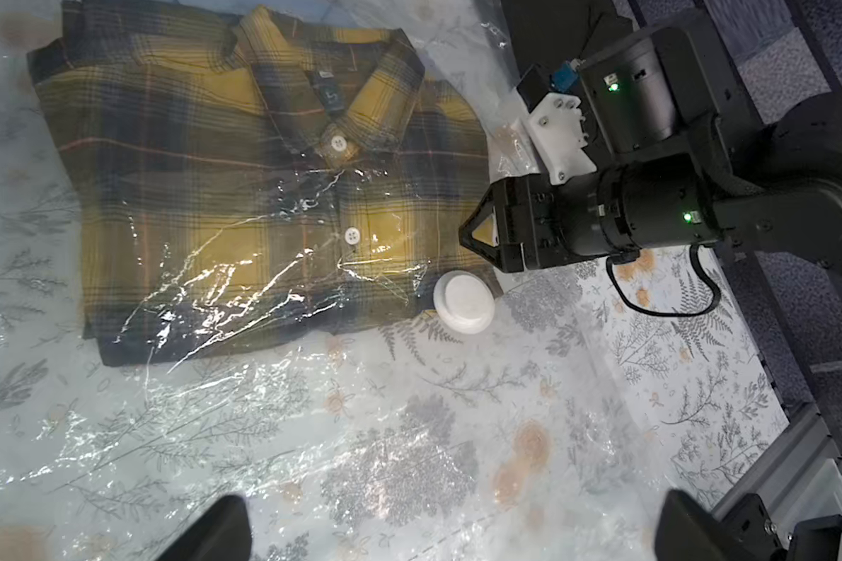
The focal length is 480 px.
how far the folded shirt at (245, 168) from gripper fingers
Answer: About 29.4 cm.
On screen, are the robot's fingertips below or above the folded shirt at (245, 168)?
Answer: Below.
